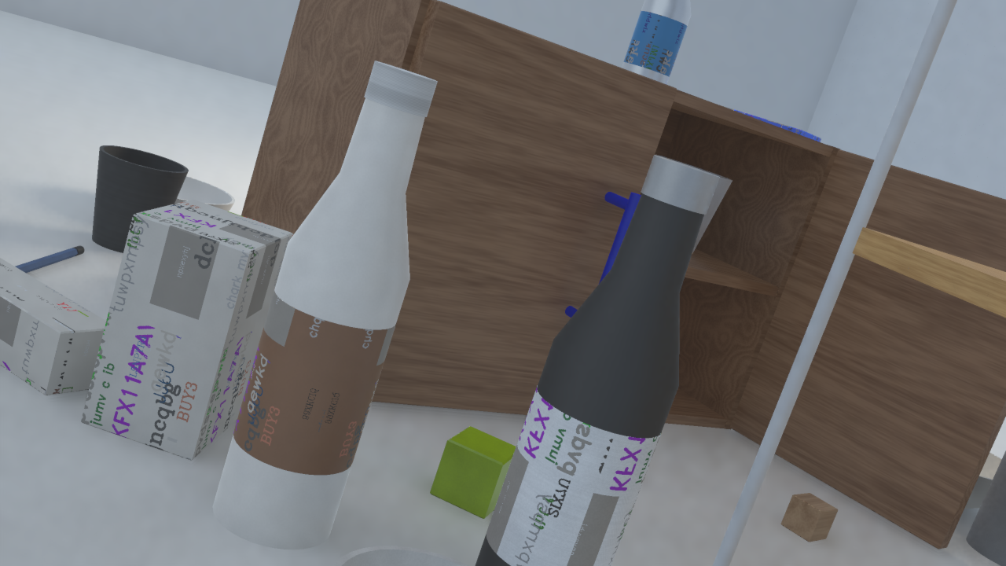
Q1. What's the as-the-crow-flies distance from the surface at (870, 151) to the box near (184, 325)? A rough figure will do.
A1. about 4077 millimeters

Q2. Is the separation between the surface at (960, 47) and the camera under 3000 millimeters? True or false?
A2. false

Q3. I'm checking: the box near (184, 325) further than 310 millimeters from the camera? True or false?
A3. true

